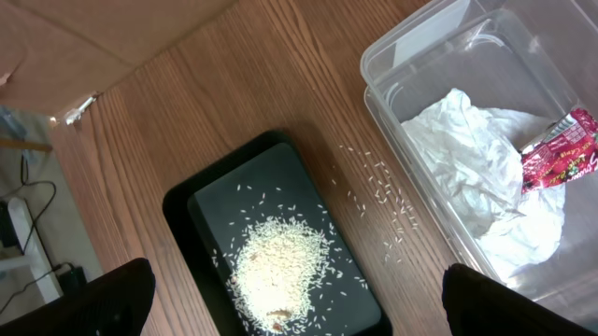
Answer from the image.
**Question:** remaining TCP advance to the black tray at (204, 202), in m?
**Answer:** It's 0.28 m.

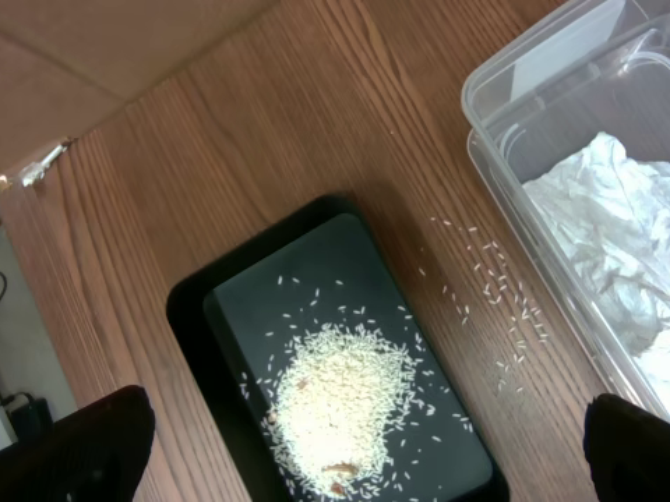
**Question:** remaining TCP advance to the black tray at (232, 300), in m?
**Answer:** It's 0.28 m.

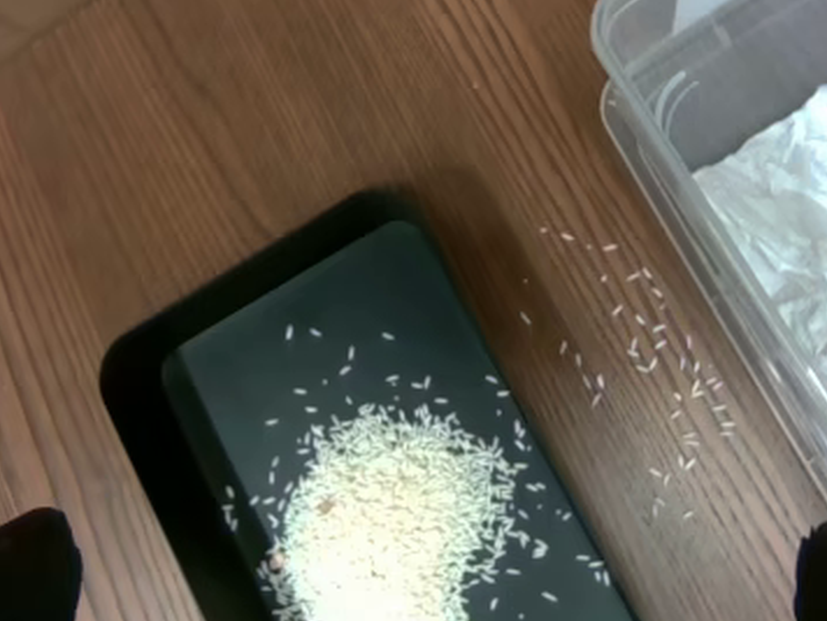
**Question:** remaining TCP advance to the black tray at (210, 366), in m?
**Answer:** It's 0.28 m.

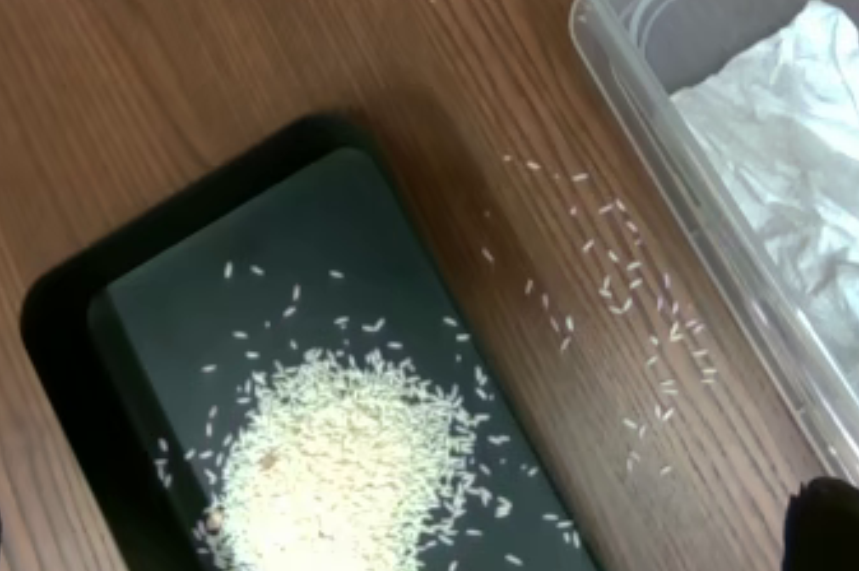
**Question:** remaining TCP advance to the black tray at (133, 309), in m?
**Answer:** It's 0.28 m.

